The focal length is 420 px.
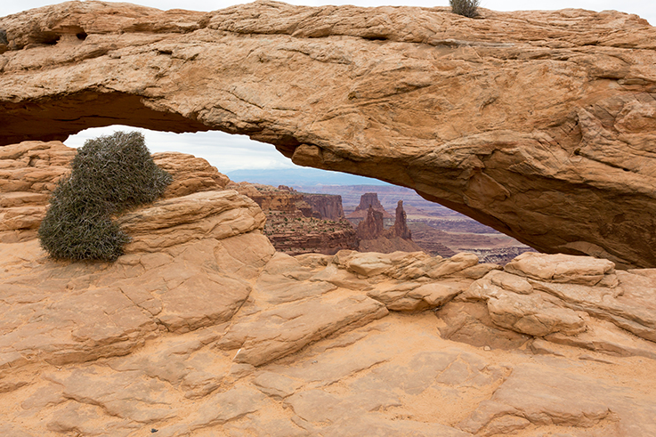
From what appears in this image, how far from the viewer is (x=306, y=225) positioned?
4522 cm

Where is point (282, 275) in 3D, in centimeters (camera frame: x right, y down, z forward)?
(-108, 133, 965)

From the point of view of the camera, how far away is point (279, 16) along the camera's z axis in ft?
48.8

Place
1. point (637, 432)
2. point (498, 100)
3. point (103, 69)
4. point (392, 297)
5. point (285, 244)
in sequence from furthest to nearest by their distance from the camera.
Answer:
point (285, 244) → point (103, 69) → point (498, 100) → point (392, 297) → point (637, 432)

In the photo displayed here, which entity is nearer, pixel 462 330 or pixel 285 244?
pixel 462 330

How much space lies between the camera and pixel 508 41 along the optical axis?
13185mm

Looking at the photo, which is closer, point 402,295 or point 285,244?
point 402,295

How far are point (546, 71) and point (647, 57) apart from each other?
237cm

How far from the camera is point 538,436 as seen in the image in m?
5.46

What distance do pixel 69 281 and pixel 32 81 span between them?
1196 cm

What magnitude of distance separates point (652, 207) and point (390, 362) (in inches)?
354

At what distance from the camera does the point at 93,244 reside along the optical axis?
860 cm

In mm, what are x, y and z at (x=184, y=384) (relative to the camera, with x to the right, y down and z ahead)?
(-2262, 2621, 6324)

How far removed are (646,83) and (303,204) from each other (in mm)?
48567

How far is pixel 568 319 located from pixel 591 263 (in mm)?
1885

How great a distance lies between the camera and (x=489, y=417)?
567 cm

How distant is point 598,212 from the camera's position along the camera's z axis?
41.0ft

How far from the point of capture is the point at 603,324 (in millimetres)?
7811

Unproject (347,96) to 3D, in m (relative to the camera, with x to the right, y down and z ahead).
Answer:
(0.55, -3.73, 13.20)

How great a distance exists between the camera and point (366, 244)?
60681 mm

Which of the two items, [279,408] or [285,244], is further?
[285,244]

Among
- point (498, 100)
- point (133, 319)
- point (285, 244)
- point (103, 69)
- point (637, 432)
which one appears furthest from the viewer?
point (285, 244)

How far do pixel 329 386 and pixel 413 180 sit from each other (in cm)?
891
